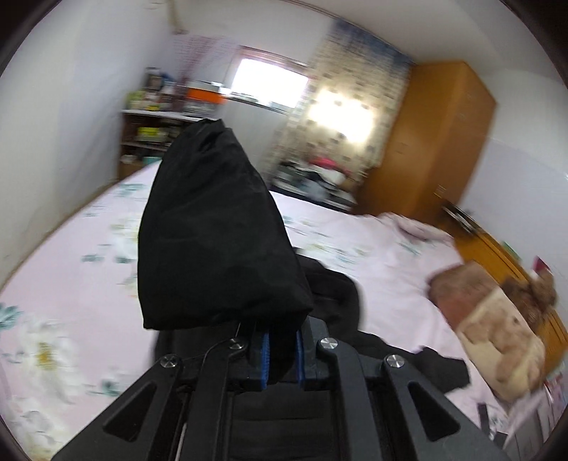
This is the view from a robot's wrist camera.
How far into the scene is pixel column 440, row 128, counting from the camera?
around 1.022 metres
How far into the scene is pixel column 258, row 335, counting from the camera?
around 0.080 metres
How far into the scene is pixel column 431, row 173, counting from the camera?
around 1.154 metres
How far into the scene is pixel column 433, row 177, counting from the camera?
around 1.169 metres
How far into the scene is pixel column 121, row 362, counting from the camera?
around 0.227 metres
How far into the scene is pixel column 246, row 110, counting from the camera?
around 1.574 metres
